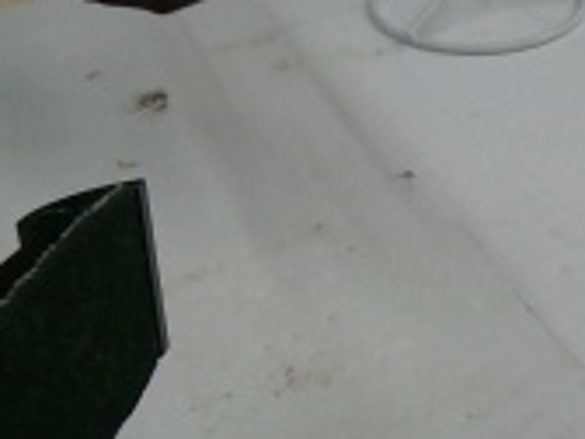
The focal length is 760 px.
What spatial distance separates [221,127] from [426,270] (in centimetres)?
15.0

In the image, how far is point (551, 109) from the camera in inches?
14.47

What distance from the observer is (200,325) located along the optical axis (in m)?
0.300

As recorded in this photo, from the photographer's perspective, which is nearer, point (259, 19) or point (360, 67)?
point (360, 67)

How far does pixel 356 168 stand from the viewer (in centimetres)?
35.5

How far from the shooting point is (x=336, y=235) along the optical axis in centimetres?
32.4

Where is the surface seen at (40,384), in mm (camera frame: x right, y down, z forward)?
(-21, 14, 70)

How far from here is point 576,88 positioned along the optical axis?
37.6 centimetres

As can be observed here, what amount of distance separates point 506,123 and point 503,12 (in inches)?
4.72

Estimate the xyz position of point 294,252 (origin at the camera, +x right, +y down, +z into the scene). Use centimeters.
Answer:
(0.2, 1.3, 32.1)

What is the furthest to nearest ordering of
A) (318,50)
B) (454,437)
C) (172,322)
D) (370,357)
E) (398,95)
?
(318,50)
(398,95)
(172,322)
(370,357)
(454,437)

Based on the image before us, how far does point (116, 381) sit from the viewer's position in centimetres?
8.3

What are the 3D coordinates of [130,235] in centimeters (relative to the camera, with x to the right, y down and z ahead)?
(-1.7, 0.2, 8.6)

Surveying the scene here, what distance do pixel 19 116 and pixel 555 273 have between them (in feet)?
0.984

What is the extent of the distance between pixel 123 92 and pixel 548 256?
10.17 inches

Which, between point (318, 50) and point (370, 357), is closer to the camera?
point (370, 357)

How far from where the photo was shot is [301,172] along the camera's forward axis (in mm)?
361

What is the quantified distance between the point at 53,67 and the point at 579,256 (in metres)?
0.331

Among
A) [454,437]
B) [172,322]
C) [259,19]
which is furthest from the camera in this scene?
[259,19]

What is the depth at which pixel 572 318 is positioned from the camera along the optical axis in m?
0.268

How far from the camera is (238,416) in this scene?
0.266 metres

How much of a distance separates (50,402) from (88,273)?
0.040ft

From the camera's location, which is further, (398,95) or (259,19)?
(259,19)
